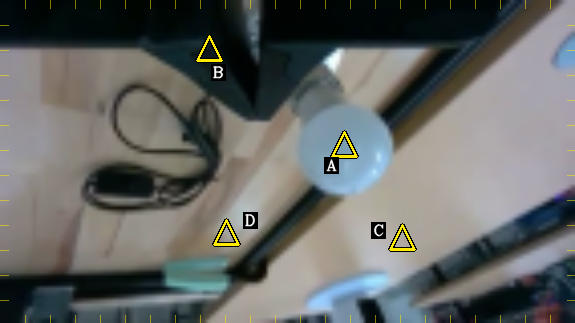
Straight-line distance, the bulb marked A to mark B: 5.0 inches.
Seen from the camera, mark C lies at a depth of 29.1 inches.
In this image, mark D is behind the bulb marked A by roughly 12.7 inches.
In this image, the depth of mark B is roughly 2.3 inches.
